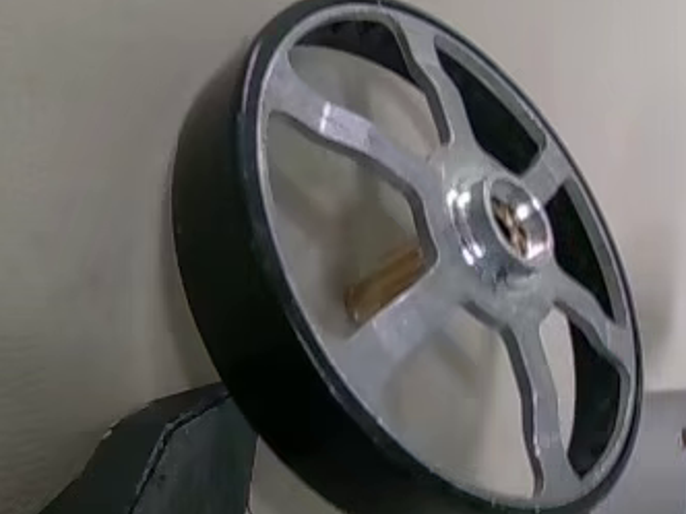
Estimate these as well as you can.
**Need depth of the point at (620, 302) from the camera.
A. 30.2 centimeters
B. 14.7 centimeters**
B.

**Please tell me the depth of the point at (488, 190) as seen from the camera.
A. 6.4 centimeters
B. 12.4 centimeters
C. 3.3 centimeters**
B.

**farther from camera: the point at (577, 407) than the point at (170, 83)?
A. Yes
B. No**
A.

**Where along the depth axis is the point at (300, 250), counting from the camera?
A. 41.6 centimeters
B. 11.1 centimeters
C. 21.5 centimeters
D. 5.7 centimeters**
B.

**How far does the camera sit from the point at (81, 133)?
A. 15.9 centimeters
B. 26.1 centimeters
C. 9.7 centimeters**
C.

